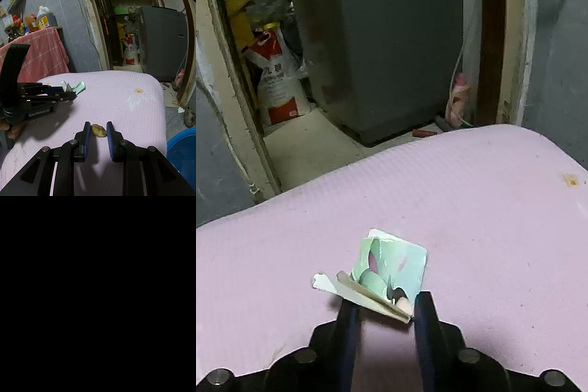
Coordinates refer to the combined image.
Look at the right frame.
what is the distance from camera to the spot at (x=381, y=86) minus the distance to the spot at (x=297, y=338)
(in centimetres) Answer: 84.0 cm
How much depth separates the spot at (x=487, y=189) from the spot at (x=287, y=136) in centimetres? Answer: 108.9 cm
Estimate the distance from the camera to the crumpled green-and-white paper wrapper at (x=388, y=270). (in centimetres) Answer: 13.2 cm
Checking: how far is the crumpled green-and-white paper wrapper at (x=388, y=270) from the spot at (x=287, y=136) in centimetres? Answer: 126.6 cm
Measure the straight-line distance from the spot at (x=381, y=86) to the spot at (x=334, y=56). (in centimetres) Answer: 20.3 cm
